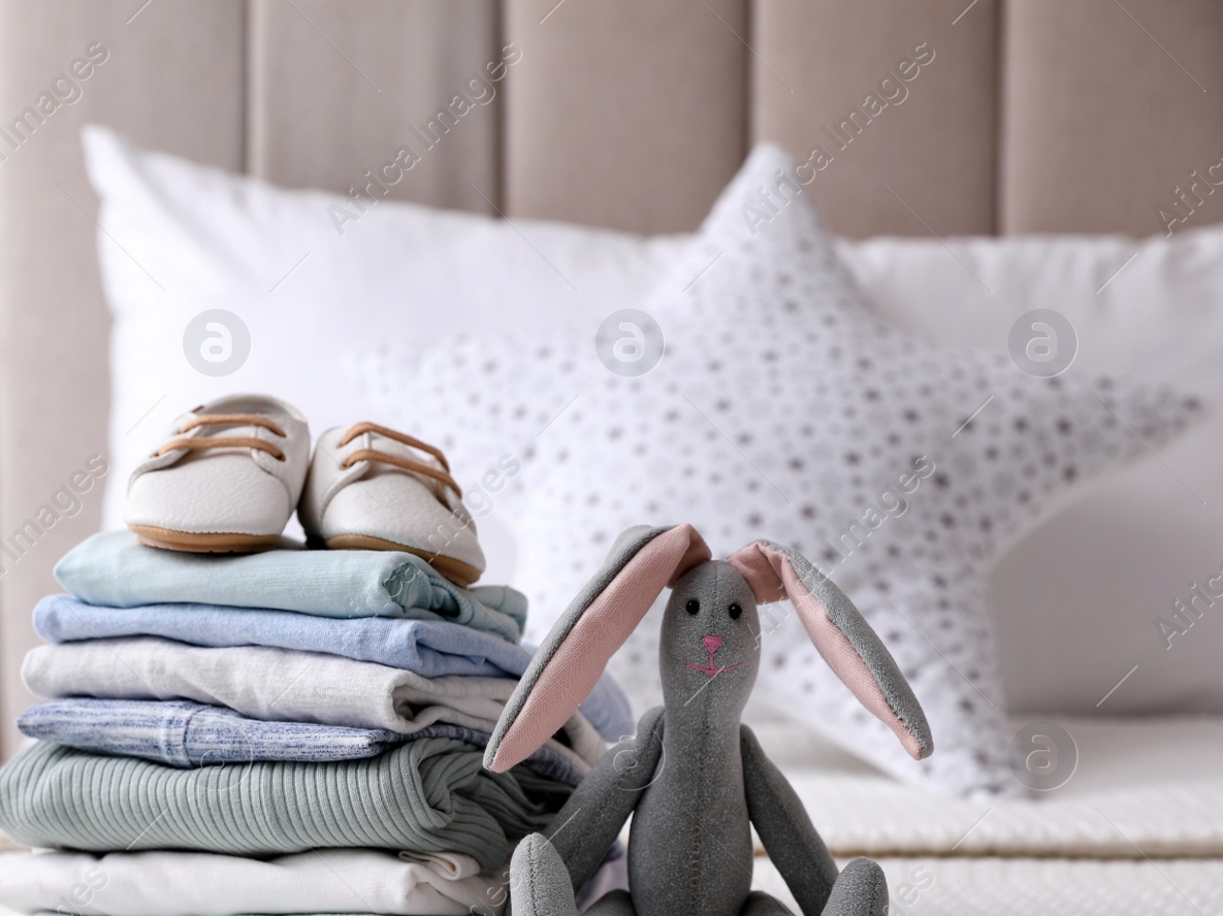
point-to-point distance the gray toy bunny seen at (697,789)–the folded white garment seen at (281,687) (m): 0.16
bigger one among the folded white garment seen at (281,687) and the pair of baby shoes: folded white garment
